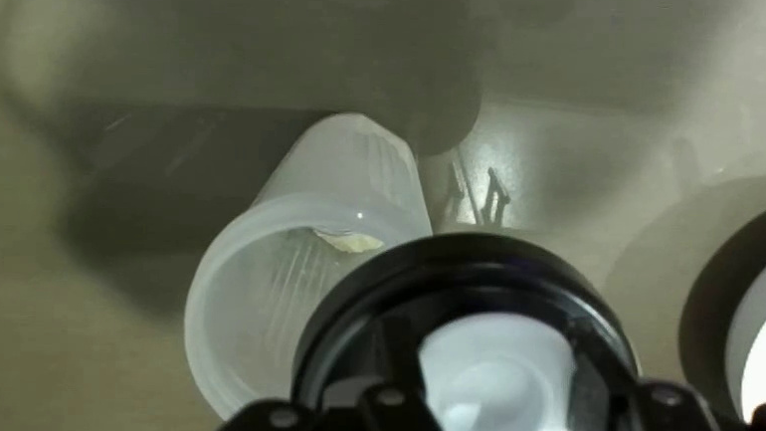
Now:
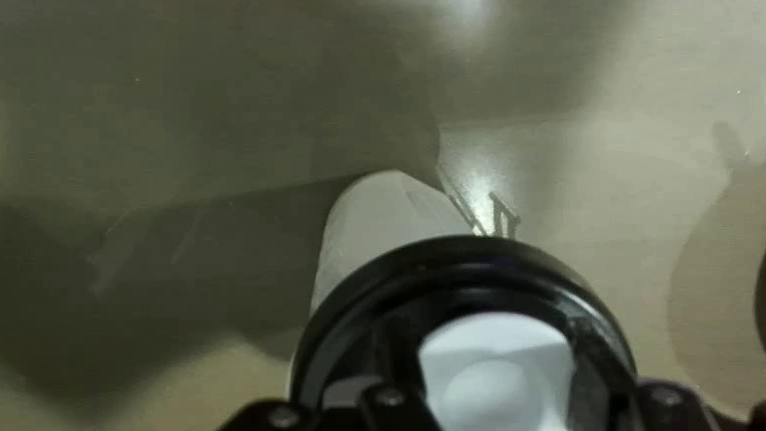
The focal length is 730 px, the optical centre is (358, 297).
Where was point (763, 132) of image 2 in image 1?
[722, 157]
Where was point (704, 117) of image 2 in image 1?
[669, 131]
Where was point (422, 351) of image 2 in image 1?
moved
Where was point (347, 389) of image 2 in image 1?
moved
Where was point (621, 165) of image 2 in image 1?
[580, 161]
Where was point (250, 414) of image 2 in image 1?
on the gripper
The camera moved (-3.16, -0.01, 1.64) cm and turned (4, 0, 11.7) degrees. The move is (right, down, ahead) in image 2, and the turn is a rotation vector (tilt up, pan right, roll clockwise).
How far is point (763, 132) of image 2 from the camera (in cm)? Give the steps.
Match in image 1: (722, 157)
Lens distortion: small
With the camera's turn undone = (722, 157) rotated by (-4, 0, -11.7) degrees = (687, 139)
Shift in x = 687 - 763 = -76 px
Pixels from centre = 687 - 358 = 329 px
Depth = (focal length * move right - pixels from centre * move ahead) / shift = (730 * (-3.16) - 329 * 1.64) / (-76) = (-2306.8 - 539.56) / (-76) = -2846.36 / (-76) = 37.5 cm
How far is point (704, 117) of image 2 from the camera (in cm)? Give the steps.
Match in image 1: (669, 131)
Lens distortion: small
With the camera's turn undone = (669, 131) rotated by (-4, 0, -11.7) degrees = (630, 125)
Shift in x = 630 - 704 = -74 px
Pixels from centre = 630 - 358 = 272 px
Depth = (focal length * move right - pixels from centre * move ahead) / shift = (730 * (-3.16) - 272 * 1.64) / (-74) = (-2306.8 - 446.08) / (-74) = -2752.88 / (-74) = 37.2 cm
